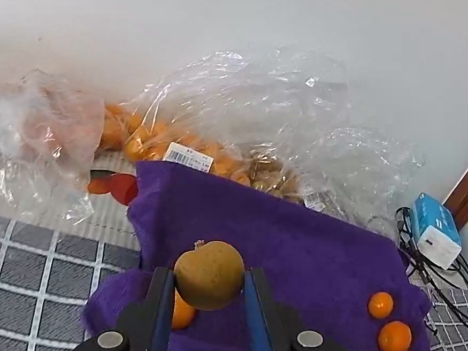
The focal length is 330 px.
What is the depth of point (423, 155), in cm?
54.5
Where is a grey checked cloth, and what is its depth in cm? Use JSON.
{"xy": [6, 294], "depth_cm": 21.5}
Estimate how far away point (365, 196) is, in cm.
48.9
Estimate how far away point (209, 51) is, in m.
0.42
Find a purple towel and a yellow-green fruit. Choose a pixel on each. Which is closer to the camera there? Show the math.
Purple towel: pixel (321, 265), depth ≈ 37.0 cm
Yellow-green fruit: pixel (208, 274), depth ≈ 12.3 cm
Comparison: 12.3 < 37.0
Answer: yellow-green fruit
